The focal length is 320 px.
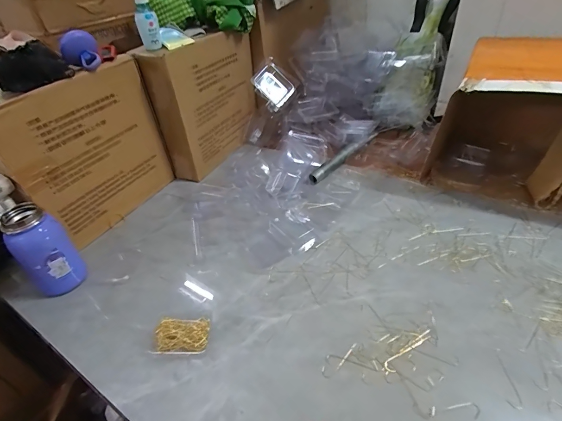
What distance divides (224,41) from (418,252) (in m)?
0.579

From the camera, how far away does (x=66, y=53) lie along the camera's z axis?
0.500 m

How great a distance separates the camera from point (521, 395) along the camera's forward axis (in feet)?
1.162

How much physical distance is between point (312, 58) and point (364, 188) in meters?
0.352

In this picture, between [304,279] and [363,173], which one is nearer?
[304,279]

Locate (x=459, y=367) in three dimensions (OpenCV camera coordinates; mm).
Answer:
(199, 177, 377)

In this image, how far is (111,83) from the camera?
0.553 m

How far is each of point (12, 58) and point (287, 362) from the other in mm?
576

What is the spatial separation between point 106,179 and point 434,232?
59.5 centimetres

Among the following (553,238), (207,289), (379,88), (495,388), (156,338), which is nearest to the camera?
(495,388)

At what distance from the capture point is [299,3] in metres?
0.824

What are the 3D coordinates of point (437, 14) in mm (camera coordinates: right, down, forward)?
(359, -455, 772)

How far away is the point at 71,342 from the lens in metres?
0.427

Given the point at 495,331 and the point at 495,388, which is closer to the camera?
the point at 495,388

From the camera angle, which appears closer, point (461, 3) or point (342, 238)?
point (342, 238)

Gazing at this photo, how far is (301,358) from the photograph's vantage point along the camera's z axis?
0.394m

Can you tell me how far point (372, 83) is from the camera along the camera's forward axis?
0.851m

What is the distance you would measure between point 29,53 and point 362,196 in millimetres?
603

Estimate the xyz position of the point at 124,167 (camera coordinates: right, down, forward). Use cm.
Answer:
(-31.5, -8.5, 61.8)

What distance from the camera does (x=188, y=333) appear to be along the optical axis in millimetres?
404

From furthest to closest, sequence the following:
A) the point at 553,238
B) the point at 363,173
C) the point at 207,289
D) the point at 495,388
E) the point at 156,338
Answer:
1. the point at 363,173
2. the point at 553,238
3. the point at 207,289
4. the point at 156,338
5. the point at 495,388

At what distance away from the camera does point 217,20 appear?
26.34 inches

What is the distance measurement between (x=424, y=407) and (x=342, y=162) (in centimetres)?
49.0
